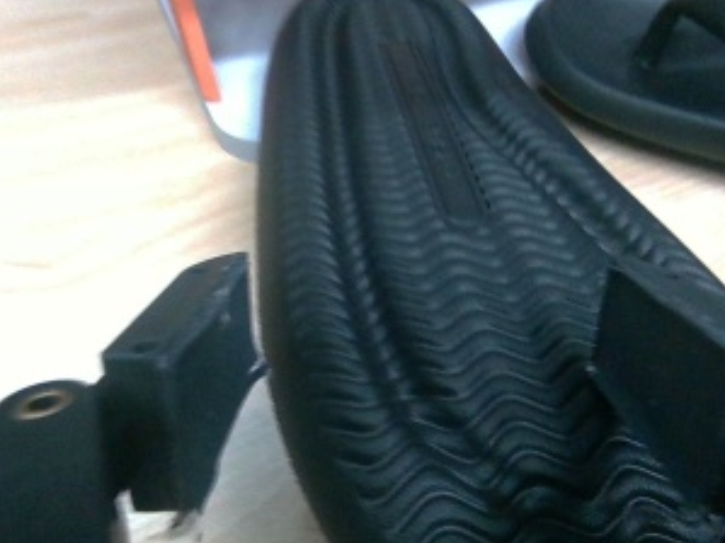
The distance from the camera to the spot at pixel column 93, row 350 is 17 centimeters.
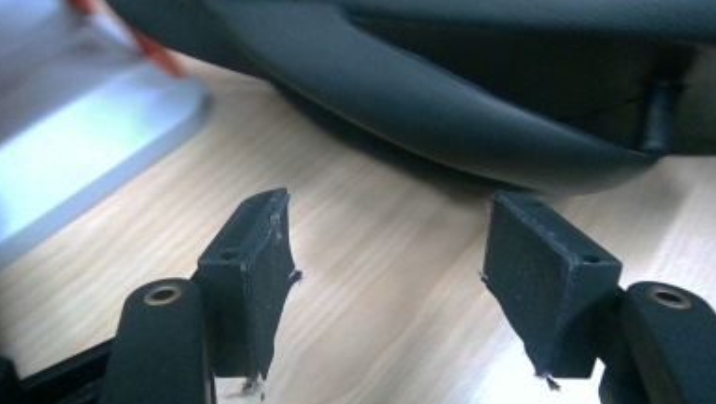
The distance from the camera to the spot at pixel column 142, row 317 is 6 centimeters.
